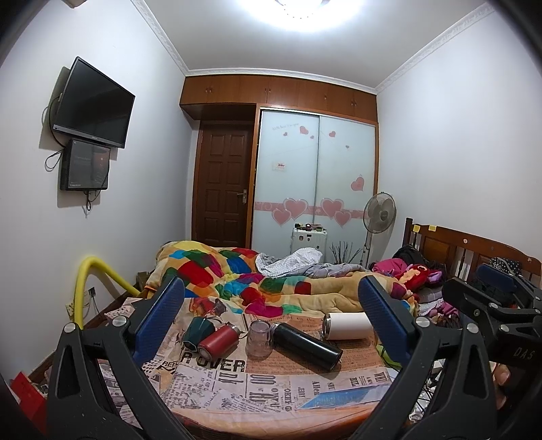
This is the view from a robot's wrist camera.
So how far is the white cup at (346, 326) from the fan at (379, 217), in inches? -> Looks like 65.2 in.
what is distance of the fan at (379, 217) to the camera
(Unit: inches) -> Looks like 73.6 in.
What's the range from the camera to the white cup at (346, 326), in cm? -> Somewhere near 49.4 cm.
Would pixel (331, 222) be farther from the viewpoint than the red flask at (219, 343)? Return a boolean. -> True
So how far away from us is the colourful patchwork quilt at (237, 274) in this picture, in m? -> Looks like 1.154 m.
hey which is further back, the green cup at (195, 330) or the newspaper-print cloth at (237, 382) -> The green cup is the more distant one.
